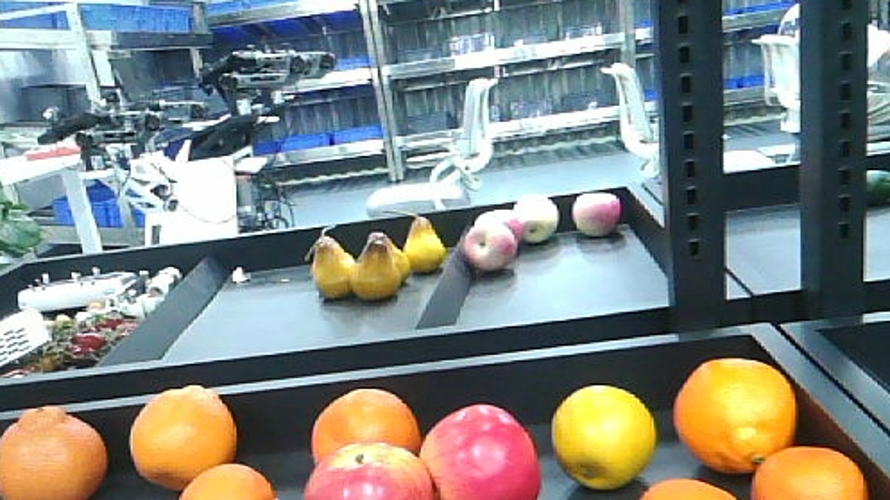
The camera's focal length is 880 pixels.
1. what is distance of the lemon at pixel [602, 425] to the camera
Tell me briefly.
The z-distance from the camera to the lemon at pixel [602, 425] is 0.694 meters.
2. What width must the gripper clear to close on the lemon at pixel [602, 425]? Tell me briefly.
A gripper closing on the lemon at pixel [602, 425] needs an opening of about 0.084 meters.
